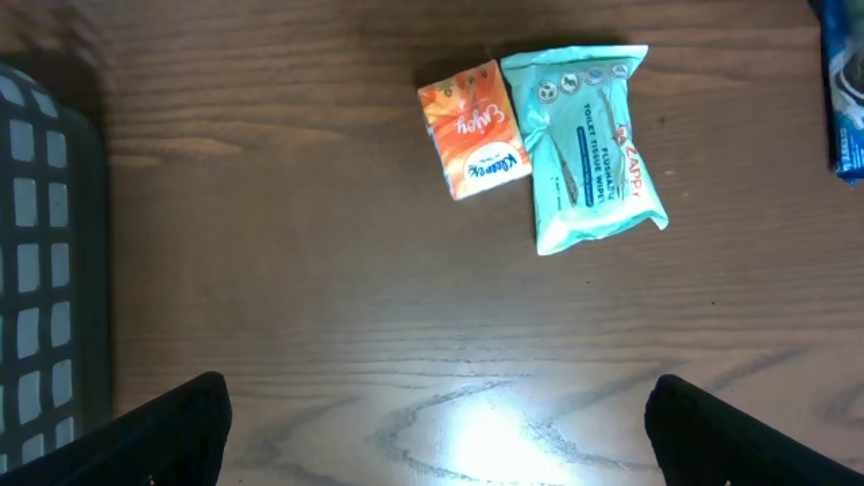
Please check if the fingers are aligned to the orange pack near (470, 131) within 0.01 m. no
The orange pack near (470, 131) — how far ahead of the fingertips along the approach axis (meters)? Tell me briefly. 0.203 m or so.
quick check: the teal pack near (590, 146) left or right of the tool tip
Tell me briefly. Going by the photo, right.
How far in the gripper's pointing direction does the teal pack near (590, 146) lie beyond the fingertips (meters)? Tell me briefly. About 0.186 m.
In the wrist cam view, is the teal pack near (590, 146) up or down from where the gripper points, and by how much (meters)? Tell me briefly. You need 0.011 m up.
